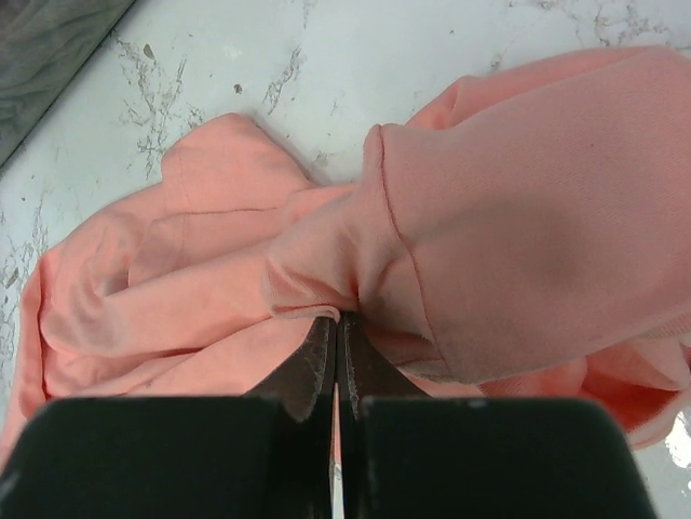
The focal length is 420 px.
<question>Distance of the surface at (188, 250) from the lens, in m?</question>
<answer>0.250 meters</answer>
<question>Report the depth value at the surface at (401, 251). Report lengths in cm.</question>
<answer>12.8 centimeters</answer>
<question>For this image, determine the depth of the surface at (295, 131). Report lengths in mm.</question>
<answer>235 millimeters</answer>
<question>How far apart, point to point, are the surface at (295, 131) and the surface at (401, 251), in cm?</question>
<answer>13.4 centimeters</answer>
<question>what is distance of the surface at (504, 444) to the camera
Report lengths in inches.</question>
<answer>1.2 inches</answer>
